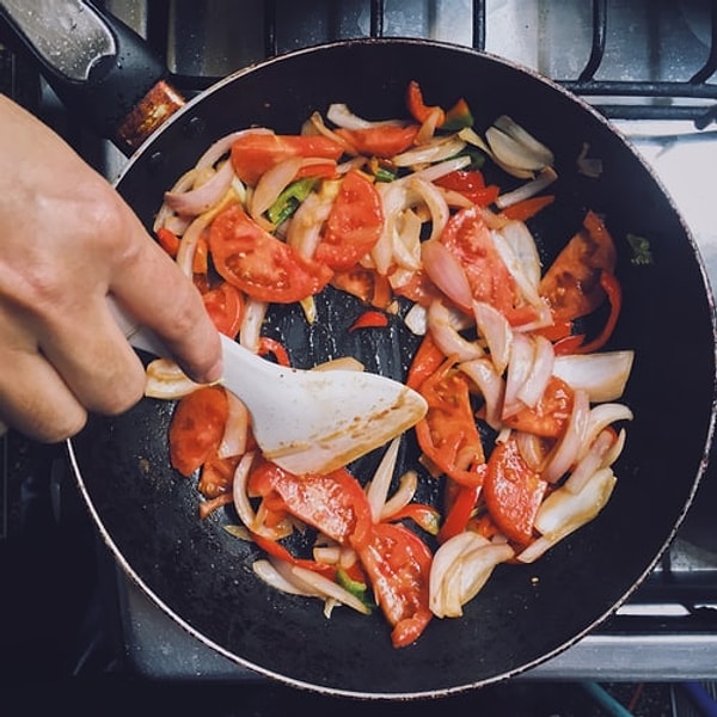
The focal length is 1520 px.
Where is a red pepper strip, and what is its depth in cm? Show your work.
Position in the image: (613, 312)
Edge pixels: (595, 350), (614, 275)
Apparent span = √((614 - 595)² + (350 - 275)²) = 77 px
Real span ≈ 3.6 cm
Depth = focal length × real span / apparent span = 1520 × 3.6 / 77 = 71.1 cm
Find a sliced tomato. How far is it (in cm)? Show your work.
Position in the image: (451, 427)
Edge pixels: (439, 367), (463, 484)
Apparent span = √((463 - 439)² + (484 - 367)²) = 119 px
Real span ≈ 5.4 cm
Depth = focal length × real span / apparent span = 1520 × 5.4 / 119 = 69.0 cm
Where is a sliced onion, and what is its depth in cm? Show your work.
Position in the image: (569, 440)
Edge pixels: (552, 482), (587, 394)
Apparent span = √((587 - 552)² + (482 - 394)²) = 95 px
Real span ≈ 4.2 cm
Depth = focal length × real span / apparent span = 1520 × 4.2 / 95 = 67.2 cm
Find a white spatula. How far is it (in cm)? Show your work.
Position in the image: (310, 408)
Edge pixels: (130, 343), (398, 434)
Apparent span = √((398 - 130)² + (434 - 343)²) = 283 px
Real span ≈ 12.4 cm
Depth = focal length × real span / apparent span = 1520 × 12.4 / 283 = 66.6 cm
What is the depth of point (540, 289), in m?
0.70
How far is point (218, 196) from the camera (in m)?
0.68
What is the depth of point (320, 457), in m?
0.68
